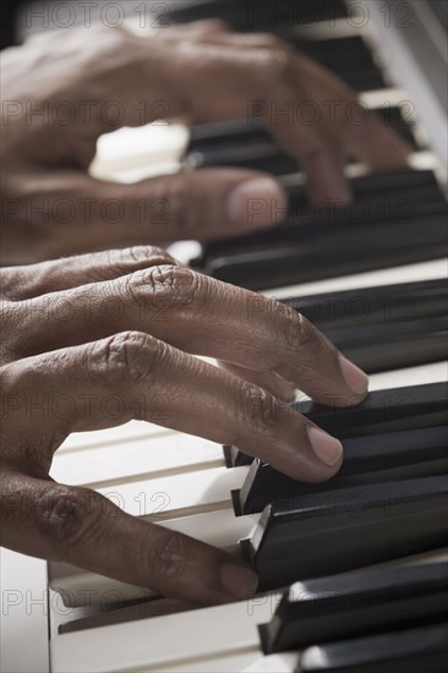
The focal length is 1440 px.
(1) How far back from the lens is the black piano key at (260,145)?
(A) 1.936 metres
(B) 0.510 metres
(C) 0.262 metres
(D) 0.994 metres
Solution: (B) 0.510 metres
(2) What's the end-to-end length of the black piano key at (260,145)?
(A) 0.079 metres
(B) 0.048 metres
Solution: (A) 0.079 metres
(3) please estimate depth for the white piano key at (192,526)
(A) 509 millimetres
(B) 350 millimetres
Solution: (B) 350 millimetres
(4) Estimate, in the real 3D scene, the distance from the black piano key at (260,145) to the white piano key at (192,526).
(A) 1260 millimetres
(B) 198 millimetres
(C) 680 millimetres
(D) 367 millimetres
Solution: (B) 198 millimetres
